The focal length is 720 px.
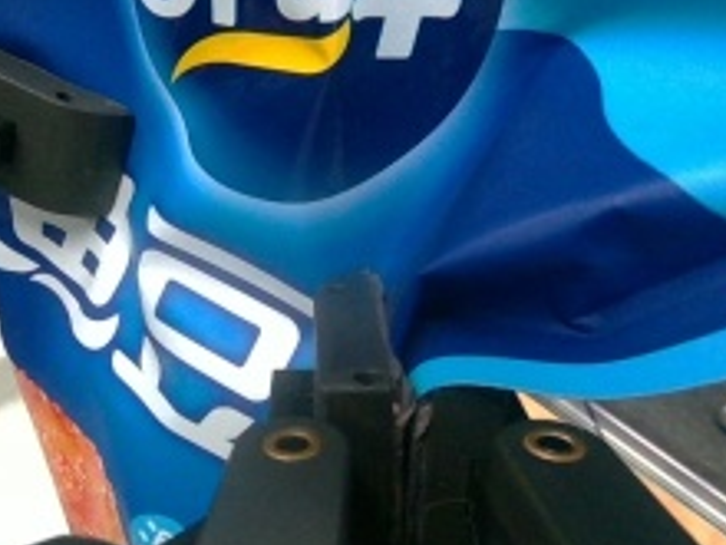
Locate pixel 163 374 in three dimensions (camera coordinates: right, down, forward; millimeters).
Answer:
(-39, 20, 138)

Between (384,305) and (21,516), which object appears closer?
(384,305)

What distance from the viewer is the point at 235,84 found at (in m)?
0.121

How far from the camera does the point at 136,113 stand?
0.114 metres

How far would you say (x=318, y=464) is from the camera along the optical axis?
6.9cm

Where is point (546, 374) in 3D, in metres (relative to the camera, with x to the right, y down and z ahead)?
(0.020, 0.012, 0.082)

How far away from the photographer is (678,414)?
1415 millimetres

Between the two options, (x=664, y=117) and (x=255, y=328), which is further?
(x=255, y=328)

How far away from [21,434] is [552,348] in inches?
16.57

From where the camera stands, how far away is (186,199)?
0.394 feet

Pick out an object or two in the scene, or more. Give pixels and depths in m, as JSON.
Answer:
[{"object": "foil", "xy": [668, 104], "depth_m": 0.080}]

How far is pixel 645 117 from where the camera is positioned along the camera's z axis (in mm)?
84

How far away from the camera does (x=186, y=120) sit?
12.1 centimetres

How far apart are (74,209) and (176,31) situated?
3.6 cm

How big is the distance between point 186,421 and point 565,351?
0.280ft

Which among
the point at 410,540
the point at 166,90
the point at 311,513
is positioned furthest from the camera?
the point at 166,90

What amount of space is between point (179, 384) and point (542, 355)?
0.079 metres

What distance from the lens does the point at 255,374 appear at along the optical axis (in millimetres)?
123
